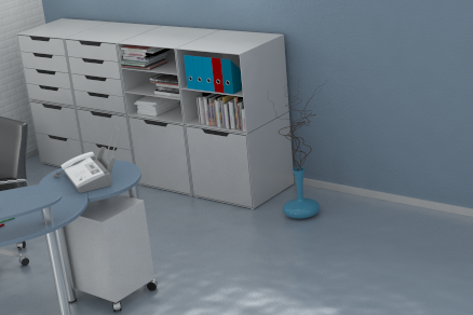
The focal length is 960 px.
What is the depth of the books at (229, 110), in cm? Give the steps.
Opposite edges: (229, 96), (227, 129)
Physical size ≈ 23.4 cm
Size in pixels = √((229 − 227)² + (129 − 96)²) = 33 px
Distance = focal length × physical size / size in pixels = 960 × 23.4 / 33 = 680.7 cm
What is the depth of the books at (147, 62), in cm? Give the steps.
Opposite edges: (122, 65), (167, 60)
Physical size ≈ 34.3 cm
Size in pixels = √((167 − 122)² + (65 − 60)²) = 45 px
Distance = focal length × physical size / size in pixels = 960 × 34.3 / 45 = 731.7 cm
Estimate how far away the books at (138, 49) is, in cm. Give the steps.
Opposite edges: (121, 48), (160, 51)
Physical size ≈ 29.1 cm
Size in pixels = √((160 − 121)² + (51 − 48)²) = 39 px
Distance = focal length × physical size / size in pixels = 960 × 29.1 / 39 = 716.3 cm
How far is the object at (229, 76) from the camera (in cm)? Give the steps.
Opposite edges: (227, 58), (231, 94)
Physical size ≈ 24.9 cm
Size in pixels = √((231 − 227)² + (94 − 58)²) = 36 px
Distance = focal length × physical size / size in pixels = 960 × 24.9 / 36 = 664.0 cm
